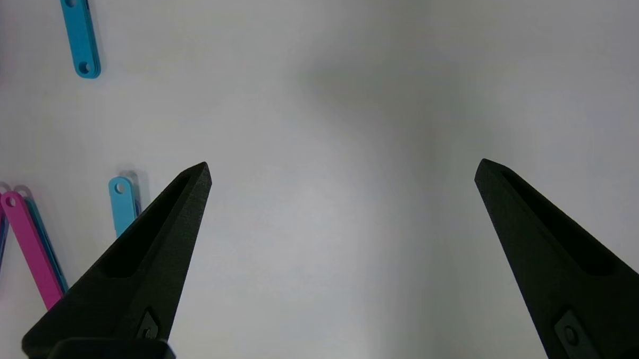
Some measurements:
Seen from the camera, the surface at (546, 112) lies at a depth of twenty-six centimetres.
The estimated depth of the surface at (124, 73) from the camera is twenty-nine centimetres.
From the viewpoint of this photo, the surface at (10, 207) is thirty-one centimetres away.
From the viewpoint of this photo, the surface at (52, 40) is twenty-nine centimetres away.
